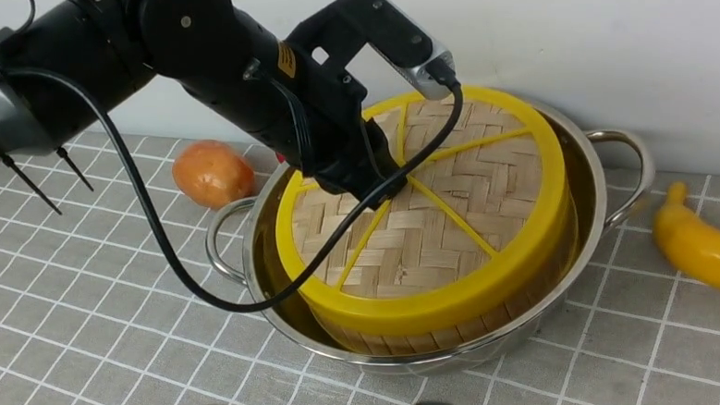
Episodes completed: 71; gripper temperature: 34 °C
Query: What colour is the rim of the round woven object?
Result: The rim of the round woven object is yellow.
Query: How far into the scene is the surface at column 522, row 198, counting from the camera, in centimetres?
Result: 58.8
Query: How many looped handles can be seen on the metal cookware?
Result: There are two looped handles.
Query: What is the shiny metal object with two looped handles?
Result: It is a metal pot or pan.
Query: What's the range from the camera to the surface at column 377, row 233, in centimetres?
Result: 60.3
Query: Find which of the surface at column 71, row 121 and the surface at column 629, row 329 lies farther from the camera.
Result: surface at column 629, row 329
Query: Find the distance between the pot at column 594, row 178 and the camera. [centimetres]
Result: 61.3
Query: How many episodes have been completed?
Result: 71 episodes
